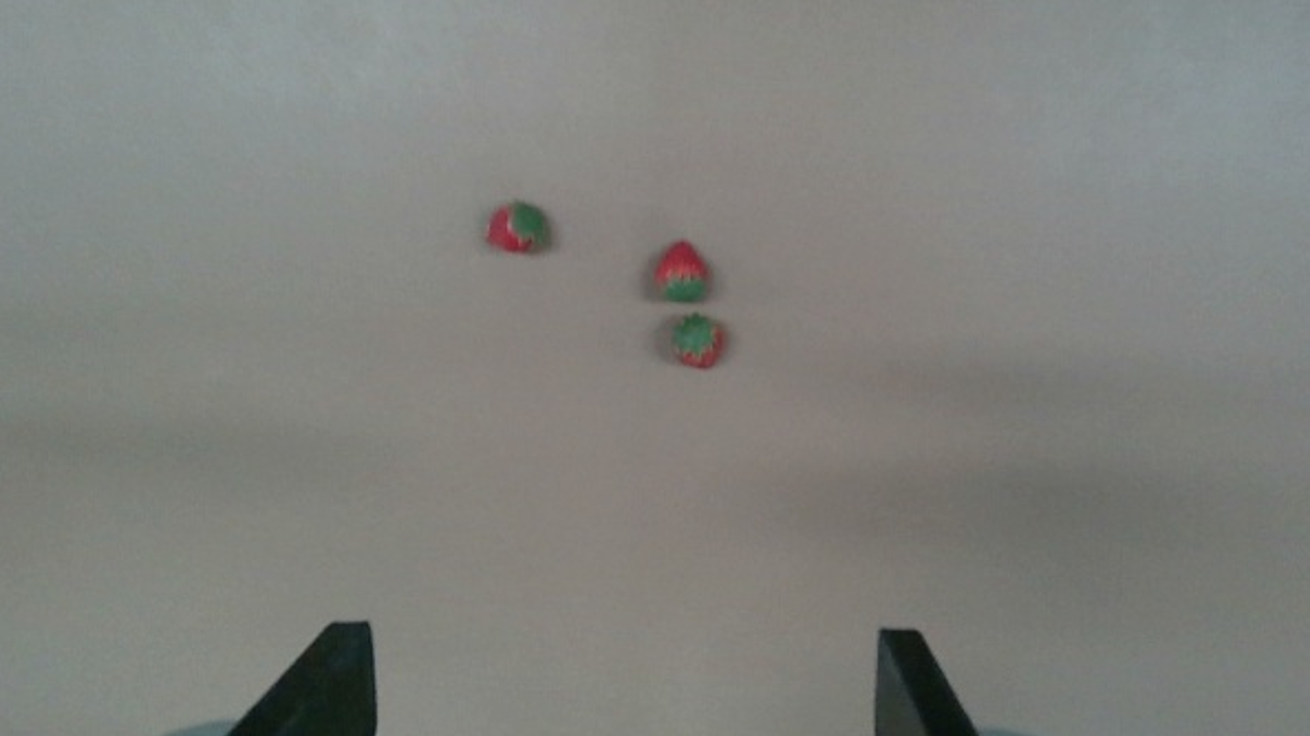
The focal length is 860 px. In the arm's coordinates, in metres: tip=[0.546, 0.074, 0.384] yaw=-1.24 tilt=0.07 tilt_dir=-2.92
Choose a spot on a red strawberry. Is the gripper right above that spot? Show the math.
Red strawberry: pixel (680, 274)
Going straight down, the gripper lands at: (670, 316)
Offset right in the picture ≈ 0.007 m
Offset up in the picture ≈ 0.028 m
Picture right, in the arm's axes = (cos(yaw), sin(yaw)) = (cos(-1.24), sin(-1.24)) = (0.325, -0.946)
Picture up, in the arm's axes = (-sin(yaw), cos(yaw)) = (0.946, 0.325)
Move = offset right × picture right + offset up × picture up = 0.007 × (0.325, -0.946) + 0.028 × (0.946, 0.325) = (0.029, 0.002) m
Goal = tip + move = (0.546, 0.074) + (0.029, 0.002) = (0.575, 0.076) m
Distance to move = √(0.029² + 0.002²) = 0.029 m
Lined up (within 0.02 m)? 0.029 ≥ 0.02, so no
